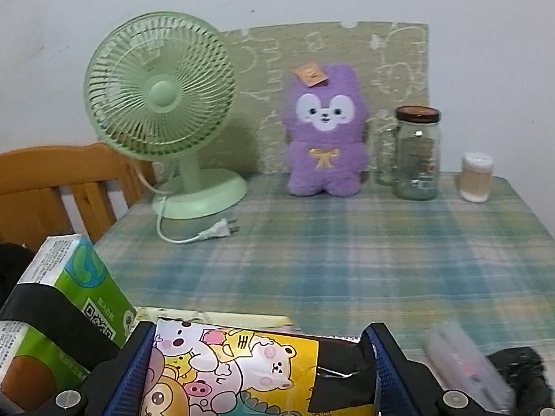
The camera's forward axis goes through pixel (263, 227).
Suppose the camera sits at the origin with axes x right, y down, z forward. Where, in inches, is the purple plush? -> (4.0, -7.5, 20.7)
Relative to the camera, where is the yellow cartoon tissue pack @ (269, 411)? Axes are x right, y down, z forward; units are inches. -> (0.1, 1.8, 3.3)
